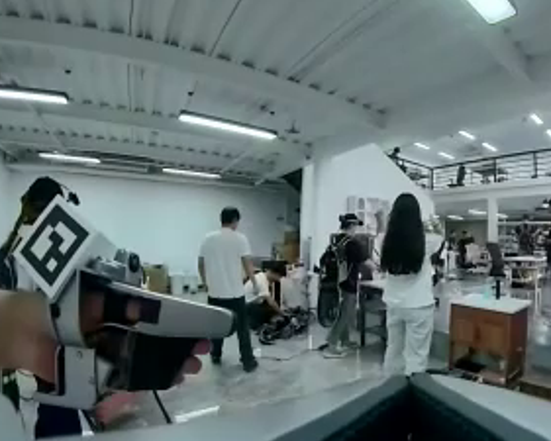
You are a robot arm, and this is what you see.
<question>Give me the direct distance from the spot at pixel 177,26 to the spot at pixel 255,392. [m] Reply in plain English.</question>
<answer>3.04 m</answer>
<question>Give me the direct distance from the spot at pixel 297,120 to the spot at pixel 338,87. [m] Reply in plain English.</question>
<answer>1.23 m</answer>
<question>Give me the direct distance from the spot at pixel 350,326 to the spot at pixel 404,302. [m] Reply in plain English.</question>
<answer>1.52 m</answer>
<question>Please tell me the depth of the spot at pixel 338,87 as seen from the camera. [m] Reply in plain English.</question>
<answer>Looks like 3.09 m.</answer>
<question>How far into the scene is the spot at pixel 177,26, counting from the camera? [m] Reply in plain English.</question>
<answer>Close to 2.34 m.</answer>
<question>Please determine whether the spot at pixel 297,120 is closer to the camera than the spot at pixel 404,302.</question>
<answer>no</answer>
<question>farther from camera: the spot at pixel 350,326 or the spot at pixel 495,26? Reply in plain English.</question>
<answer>The spot at pixel 350,326 sits farther back.</answer>
